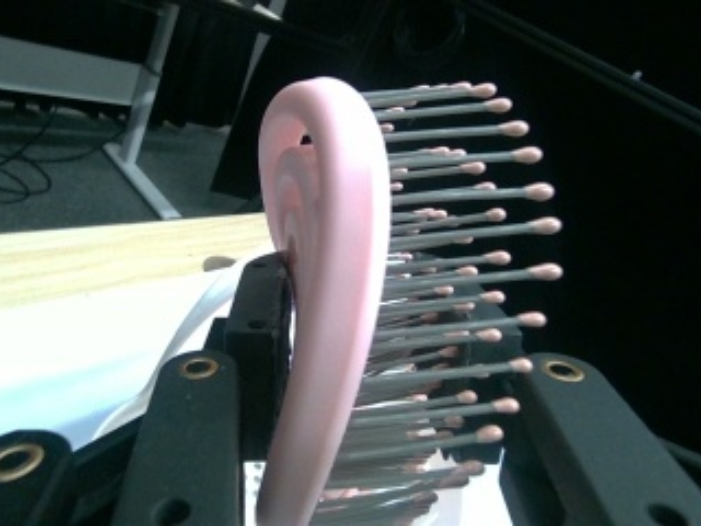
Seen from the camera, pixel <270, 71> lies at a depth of 1469 mm.
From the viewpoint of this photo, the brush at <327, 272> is 57 mm away.
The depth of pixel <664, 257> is 1119 mm.
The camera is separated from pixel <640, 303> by 1149 mm.
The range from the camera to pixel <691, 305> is 1107 mm.
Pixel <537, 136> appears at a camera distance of 1229 mm.
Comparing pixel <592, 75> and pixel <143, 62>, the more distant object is pixel <143, 62>.
